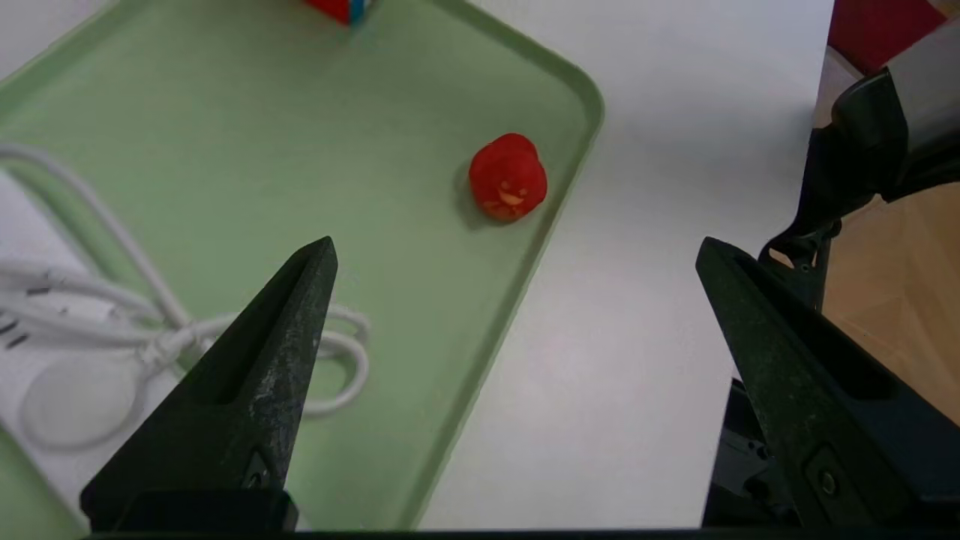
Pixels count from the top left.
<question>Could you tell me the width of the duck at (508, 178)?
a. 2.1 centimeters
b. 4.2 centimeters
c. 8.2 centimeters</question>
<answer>b</answer>
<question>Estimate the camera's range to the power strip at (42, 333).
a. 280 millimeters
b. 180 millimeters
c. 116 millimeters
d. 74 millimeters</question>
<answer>b</answer>
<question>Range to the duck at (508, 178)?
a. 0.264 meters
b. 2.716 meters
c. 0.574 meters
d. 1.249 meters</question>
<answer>a</answer>
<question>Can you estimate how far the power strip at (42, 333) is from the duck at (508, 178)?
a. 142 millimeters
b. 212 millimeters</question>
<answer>b</answer>
